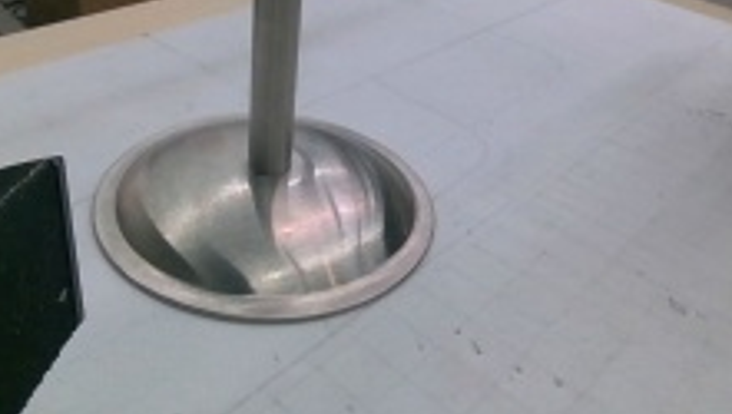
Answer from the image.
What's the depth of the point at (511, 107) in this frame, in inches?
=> 17
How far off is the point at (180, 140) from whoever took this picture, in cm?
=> 34
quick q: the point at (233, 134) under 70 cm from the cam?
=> yep
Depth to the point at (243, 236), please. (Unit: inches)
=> 12
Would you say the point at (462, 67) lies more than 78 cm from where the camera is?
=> nope
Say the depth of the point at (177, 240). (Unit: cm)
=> 29
